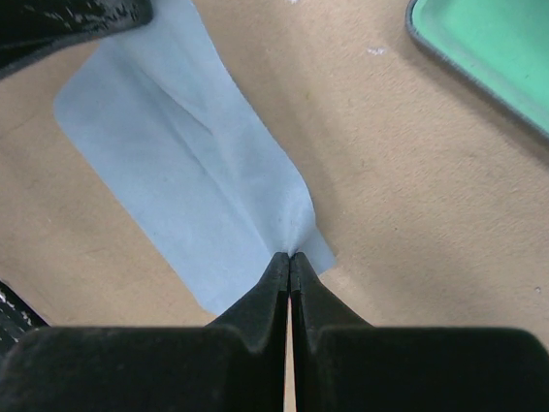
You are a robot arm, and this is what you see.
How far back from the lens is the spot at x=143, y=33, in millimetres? 135 millimetres
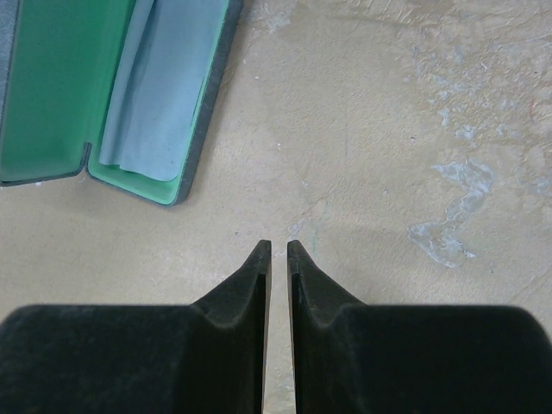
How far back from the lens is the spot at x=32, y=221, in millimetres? 247 millimetres
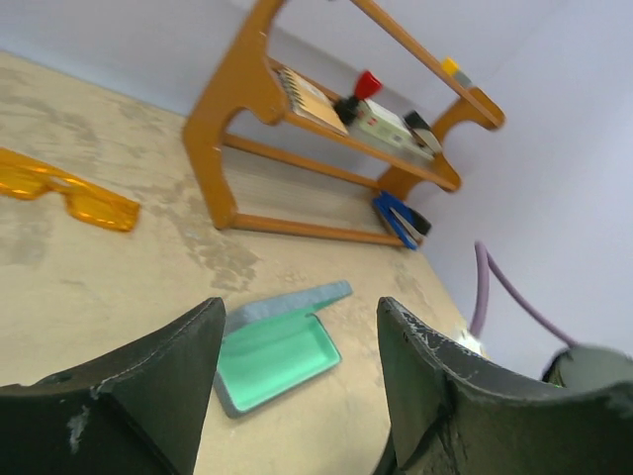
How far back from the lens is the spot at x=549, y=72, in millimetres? 746 millimetres
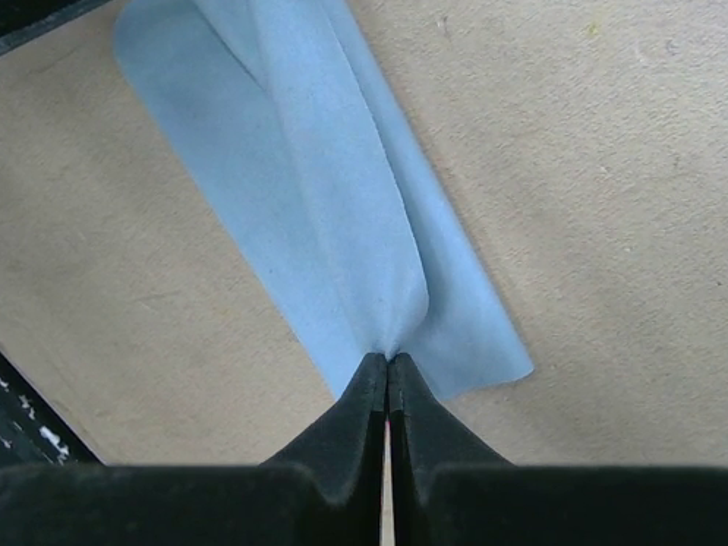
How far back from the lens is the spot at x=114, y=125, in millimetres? 169 millimetres
